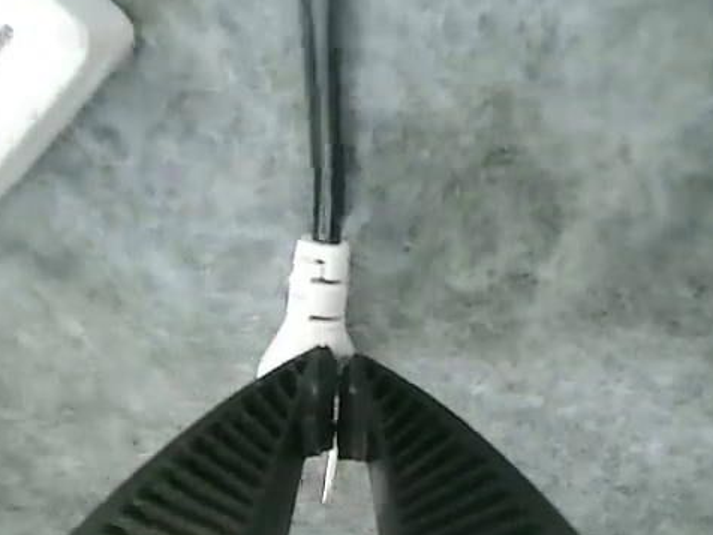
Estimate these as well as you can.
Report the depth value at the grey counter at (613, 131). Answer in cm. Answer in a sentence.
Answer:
The grey counter at (613, 131) sits about 10.6 centimeters away.
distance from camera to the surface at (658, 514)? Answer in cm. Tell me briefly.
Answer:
Maybe 14.3 centimeters.
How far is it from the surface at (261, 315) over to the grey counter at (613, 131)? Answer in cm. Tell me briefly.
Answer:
6.9 centimeters
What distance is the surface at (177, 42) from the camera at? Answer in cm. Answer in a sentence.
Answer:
The surface at (177, 42) sits about 10.5 centimeters away.
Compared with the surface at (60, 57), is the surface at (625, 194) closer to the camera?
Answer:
No.
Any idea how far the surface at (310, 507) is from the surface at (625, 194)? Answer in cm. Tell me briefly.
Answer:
About 9.1 centimeters.
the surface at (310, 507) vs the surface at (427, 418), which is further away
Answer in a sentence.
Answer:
The surface at (310, 507) sits farther back.
